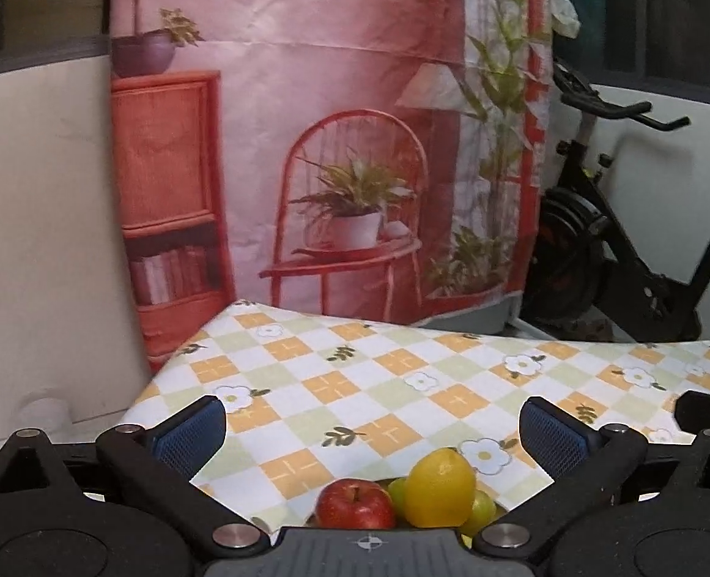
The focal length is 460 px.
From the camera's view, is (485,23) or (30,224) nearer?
(30,224)

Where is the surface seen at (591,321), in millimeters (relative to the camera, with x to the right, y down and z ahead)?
(868, 120, 1536)

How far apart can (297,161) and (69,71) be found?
612 millimetres

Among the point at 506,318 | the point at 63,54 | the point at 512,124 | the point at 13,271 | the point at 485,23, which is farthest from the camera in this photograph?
the point at 506,318

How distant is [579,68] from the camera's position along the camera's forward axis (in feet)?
5.410

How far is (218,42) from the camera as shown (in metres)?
0.756

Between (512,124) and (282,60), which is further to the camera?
(512,124)

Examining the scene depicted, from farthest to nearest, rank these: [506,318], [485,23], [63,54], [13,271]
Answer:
[506,318]
[485,23]
[13,271]
[63,54]

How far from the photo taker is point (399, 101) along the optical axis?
1.016m

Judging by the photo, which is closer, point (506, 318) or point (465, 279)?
point (465, 279)

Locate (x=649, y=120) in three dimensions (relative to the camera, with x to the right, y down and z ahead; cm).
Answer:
(98.9, -57.7, 125.1)

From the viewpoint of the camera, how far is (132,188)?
0.769 metres

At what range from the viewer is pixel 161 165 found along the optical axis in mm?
784

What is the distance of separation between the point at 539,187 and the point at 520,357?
0.952m

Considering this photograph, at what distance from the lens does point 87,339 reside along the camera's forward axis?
1.071 metres

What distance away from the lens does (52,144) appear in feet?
2.884

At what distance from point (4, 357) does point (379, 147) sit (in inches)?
43.73

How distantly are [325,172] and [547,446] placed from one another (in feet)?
3.053

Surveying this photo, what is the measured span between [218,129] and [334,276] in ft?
1.441

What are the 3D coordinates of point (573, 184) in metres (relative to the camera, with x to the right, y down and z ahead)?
(0.723, -0.350, 1.387)

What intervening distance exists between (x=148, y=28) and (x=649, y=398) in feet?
3.261

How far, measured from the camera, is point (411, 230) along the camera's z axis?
117.3cm

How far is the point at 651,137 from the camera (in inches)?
52.14
